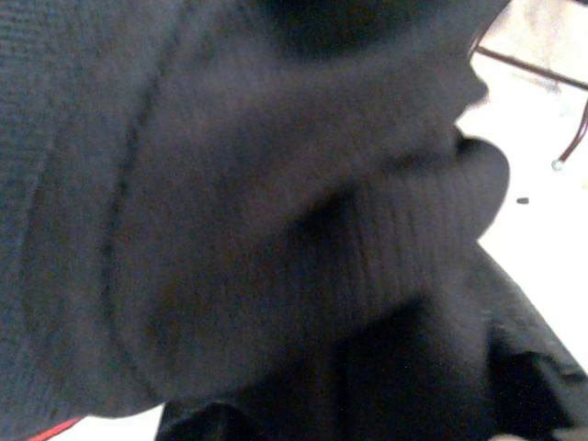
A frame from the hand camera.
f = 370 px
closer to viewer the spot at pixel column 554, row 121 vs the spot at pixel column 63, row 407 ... The spot at pixel column 63, row 407
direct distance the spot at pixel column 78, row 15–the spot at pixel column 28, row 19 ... 8 millimetres
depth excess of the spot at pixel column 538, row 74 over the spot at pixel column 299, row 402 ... 875 millimetres
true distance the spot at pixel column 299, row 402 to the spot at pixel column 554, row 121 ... 1129 millimetres
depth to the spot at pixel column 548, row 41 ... 955 millimetres
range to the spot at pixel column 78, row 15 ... 56 millimetres
